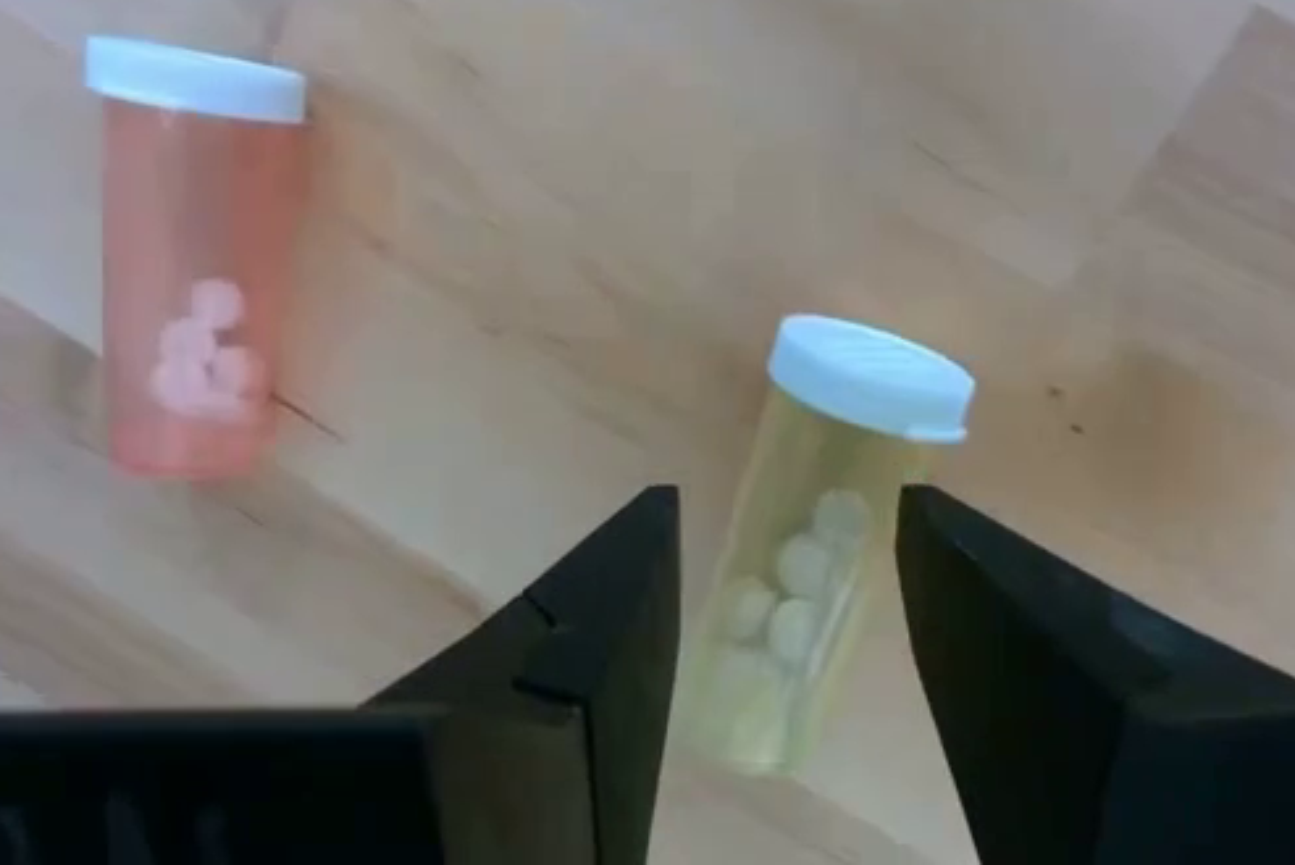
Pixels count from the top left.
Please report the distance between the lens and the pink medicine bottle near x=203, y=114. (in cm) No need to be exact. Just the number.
11
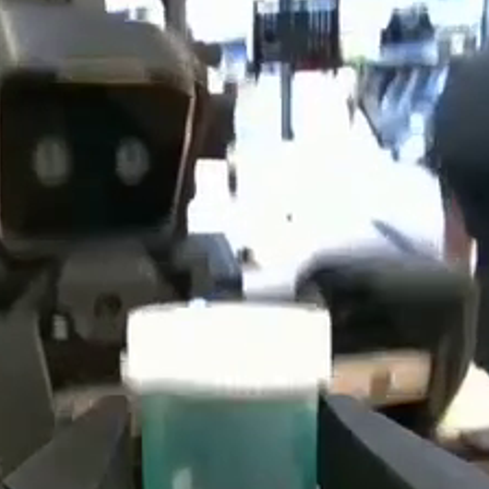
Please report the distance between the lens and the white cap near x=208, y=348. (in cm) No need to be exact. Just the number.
9
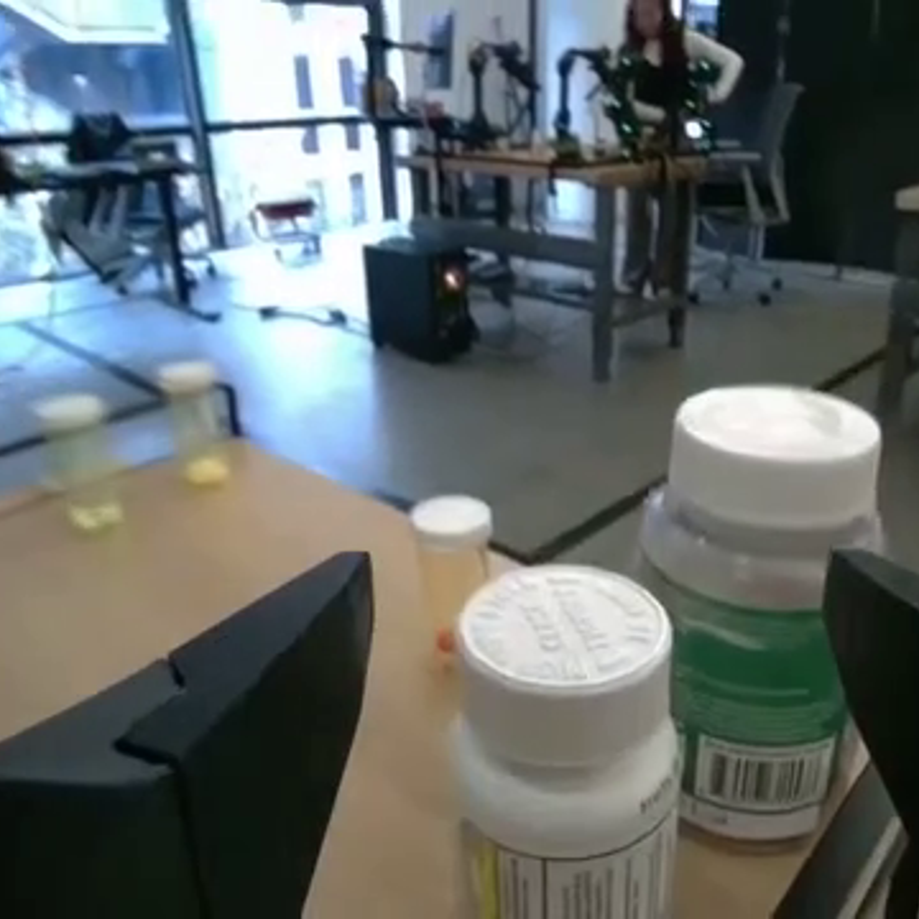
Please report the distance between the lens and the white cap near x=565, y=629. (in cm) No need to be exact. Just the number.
16
